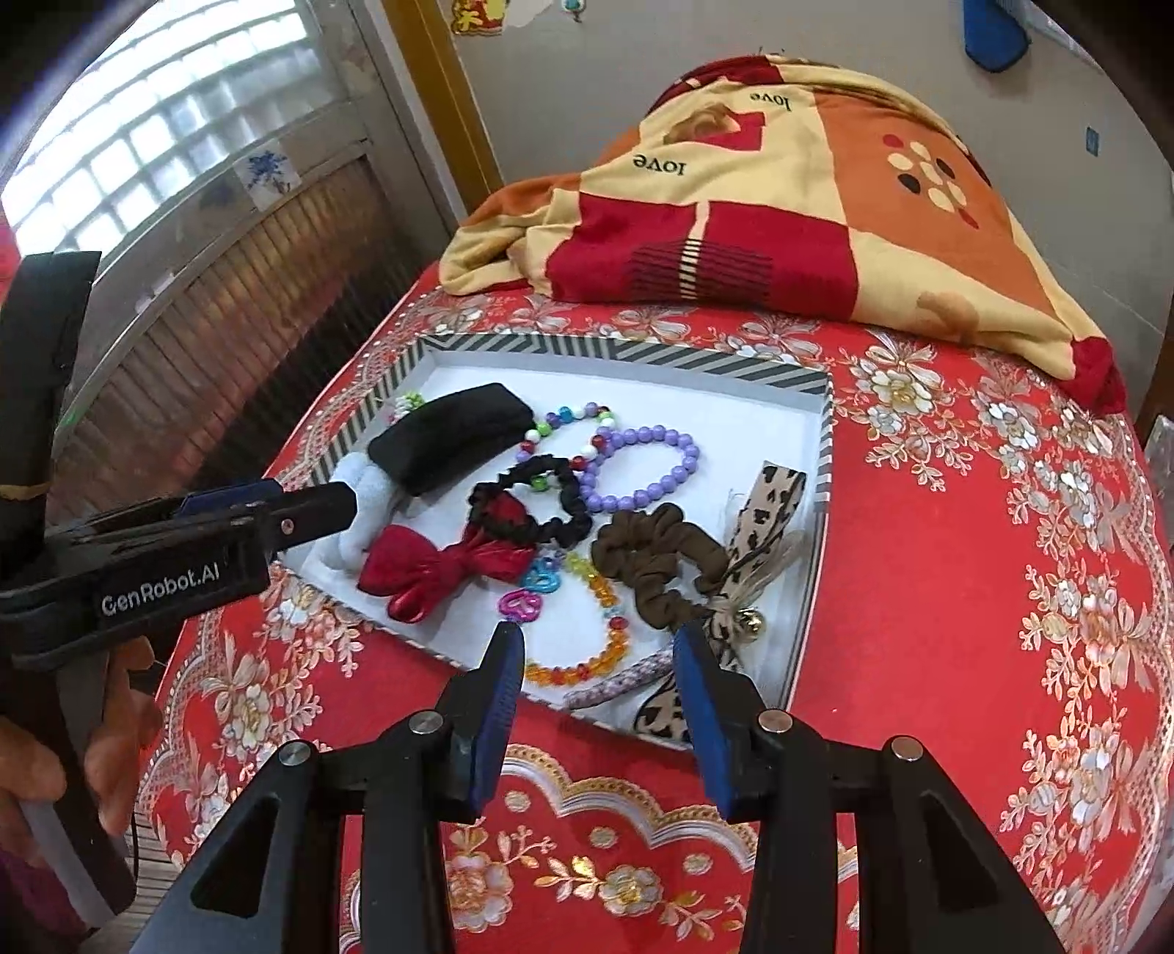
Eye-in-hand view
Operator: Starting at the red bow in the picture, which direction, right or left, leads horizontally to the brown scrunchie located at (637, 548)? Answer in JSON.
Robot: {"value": "right"}
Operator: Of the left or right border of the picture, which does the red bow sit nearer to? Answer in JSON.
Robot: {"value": "left"}
